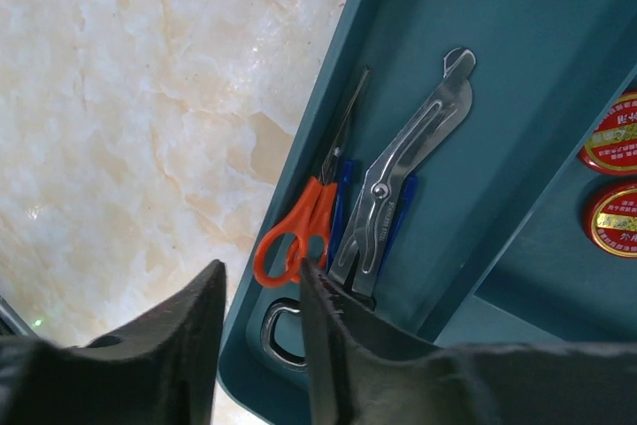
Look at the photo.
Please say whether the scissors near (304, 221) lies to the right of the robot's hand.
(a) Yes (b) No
a

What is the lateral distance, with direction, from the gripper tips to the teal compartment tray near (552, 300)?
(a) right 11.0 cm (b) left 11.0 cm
a

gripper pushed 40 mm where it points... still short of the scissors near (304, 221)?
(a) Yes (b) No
b

